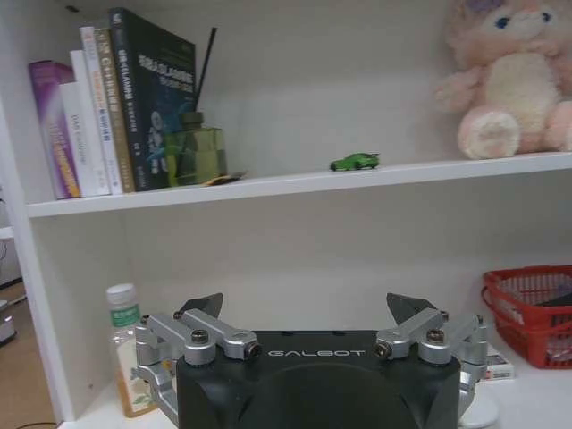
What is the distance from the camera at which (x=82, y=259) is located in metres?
0.592

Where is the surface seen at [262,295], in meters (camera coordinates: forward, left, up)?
(0.736, 0.052, -0.160)

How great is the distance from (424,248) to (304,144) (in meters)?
0.314

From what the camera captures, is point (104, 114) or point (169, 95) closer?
point (104, 114)

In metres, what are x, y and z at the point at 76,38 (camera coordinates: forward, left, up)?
(0.622, 0.376, 0.321)

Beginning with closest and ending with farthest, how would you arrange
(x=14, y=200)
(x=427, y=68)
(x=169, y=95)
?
1. (x=14, y=200)
2. (x=169, y=95)
3. (x=427, y=68)

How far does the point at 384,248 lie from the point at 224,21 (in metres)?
0.529

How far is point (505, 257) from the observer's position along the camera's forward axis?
0.688 metres

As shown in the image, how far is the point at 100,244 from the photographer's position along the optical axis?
2.119 feet

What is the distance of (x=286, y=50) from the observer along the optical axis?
0.648 meters

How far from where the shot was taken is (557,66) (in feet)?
1.730

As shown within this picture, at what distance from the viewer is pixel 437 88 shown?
556 mm

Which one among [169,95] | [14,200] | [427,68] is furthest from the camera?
[427,68]

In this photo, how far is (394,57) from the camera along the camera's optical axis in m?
0.636

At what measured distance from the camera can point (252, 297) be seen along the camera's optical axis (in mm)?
739

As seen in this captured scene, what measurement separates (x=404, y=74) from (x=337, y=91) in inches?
4.91

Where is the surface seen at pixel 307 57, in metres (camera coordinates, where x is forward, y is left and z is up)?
(0.647, -0.038, 0.298)

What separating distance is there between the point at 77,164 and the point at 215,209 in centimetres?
25.9

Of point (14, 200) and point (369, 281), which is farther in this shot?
point (369, 281)

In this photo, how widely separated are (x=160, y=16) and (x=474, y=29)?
547 mm

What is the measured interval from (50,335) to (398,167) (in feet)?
1.856

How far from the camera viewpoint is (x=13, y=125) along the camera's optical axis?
18.82 inches
